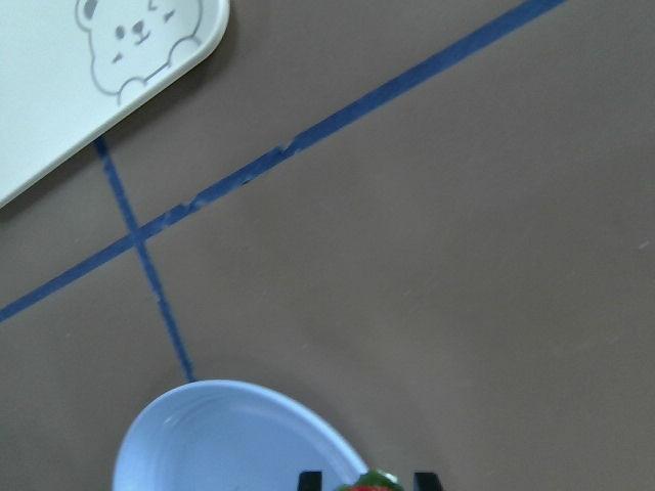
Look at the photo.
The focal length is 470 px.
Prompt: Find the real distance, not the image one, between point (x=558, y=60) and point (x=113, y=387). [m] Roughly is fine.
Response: 0.35 m.

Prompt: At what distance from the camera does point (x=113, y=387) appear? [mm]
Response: 350 mm.

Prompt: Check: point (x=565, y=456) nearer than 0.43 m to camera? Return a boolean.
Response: True

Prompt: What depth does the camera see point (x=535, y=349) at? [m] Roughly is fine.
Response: 0.24 m.

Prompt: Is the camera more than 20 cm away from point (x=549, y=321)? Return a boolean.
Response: True

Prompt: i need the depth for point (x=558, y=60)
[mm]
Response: 226 mm.

